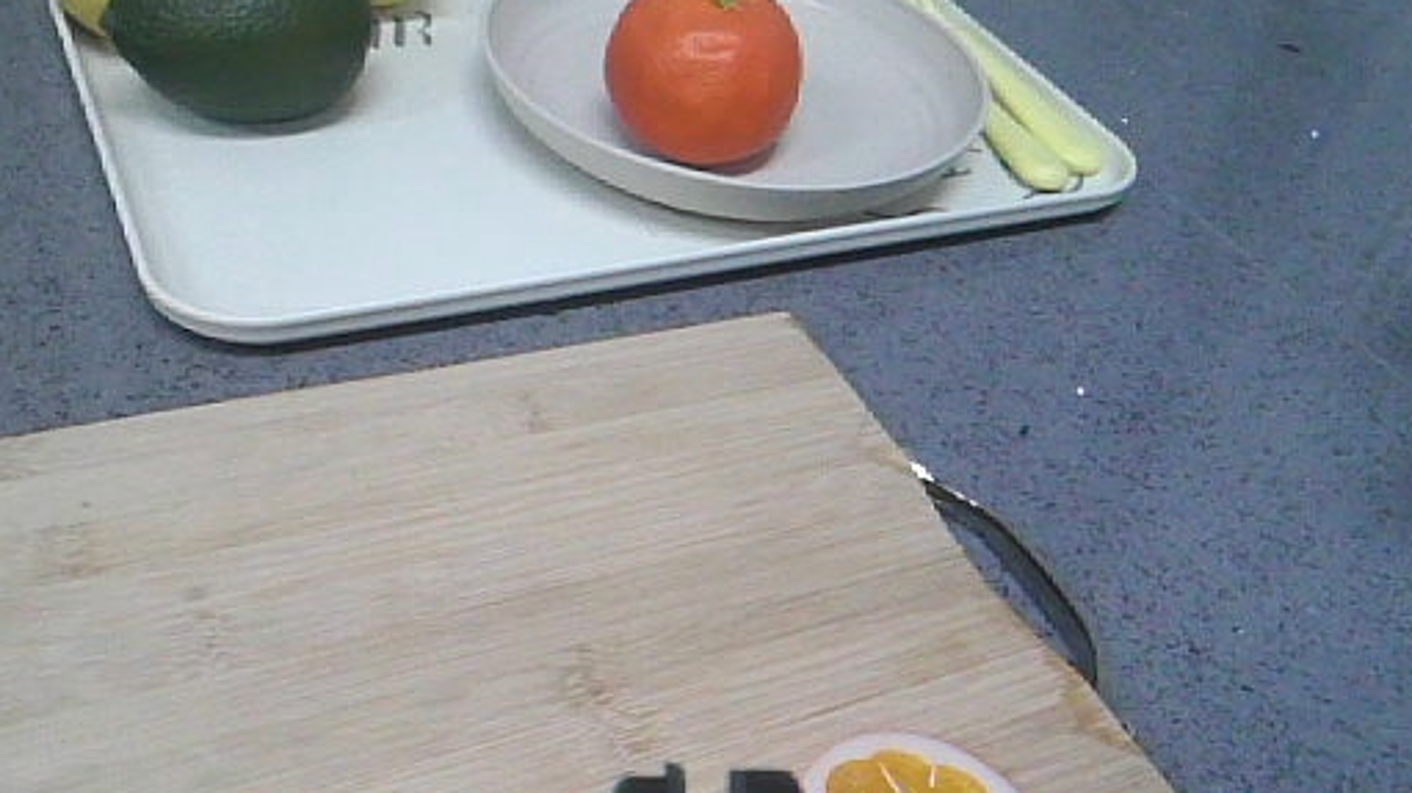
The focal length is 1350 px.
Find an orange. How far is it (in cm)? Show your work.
Pixel: (706, 51)
Endpoints: (606, 69), (799, 69)
Apparent span = 799 - 606 = 193 px
Actual span ≈ 6.9 cm
Distance from the camera = focal length × actual span / apparent span = 1350 × 6.9 / 193 = 48.3 cm
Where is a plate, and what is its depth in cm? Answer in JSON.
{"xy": [896, 98], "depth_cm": 57.4}
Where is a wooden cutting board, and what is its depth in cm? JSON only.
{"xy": [233, 714], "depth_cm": 30.0}
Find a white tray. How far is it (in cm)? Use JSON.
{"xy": [415, 208], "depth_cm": 46.8}
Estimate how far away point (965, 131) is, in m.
0.516
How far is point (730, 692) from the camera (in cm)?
32.2
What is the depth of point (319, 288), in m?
0.428
